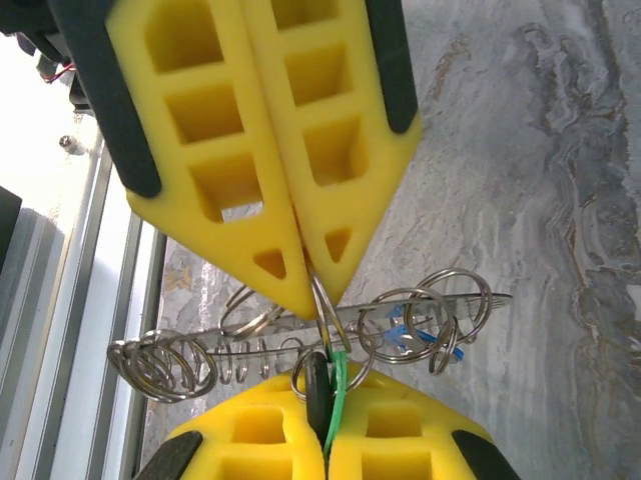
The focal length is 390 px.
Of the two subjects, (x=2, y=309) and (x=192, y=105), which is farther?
(x=2, y=309)

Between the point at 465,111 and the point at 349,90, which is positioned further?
the point at 465,111

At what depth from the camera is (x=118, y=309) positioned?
0.793 ft

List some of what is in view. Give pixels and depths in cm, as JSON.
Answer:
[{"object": "green key", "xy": [339, 388], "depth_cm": 7.2}]

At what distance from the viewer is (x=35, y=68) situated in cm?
31.4

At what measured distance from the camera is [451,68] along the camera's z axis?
0.30 metres

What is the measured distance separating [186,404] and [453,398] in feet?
0.49

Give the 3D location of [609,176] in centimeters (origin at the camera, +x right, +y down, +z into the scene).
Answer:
(19.2, -4.3, 25.8)

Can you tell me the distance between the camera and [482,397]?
0.701 feet

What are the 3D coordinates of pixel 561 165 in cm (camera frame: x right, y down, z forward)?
(16.2, -5.1, 26.3)

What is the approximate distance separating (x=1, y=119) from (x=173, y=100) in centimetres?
33.4

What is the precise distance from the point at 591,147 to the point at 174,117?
0.969 feet

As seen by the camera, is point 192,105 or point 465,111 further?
point 465,111

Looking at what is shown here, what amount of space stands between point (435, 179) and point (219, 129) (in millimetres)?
216

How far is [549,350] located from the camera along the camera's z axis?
22.1 centimetres

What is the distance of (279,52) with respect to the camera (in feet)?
0.20

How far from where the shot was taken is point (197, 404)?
8.56 inches

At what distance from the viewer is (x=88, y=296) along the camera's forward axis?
0.25 m
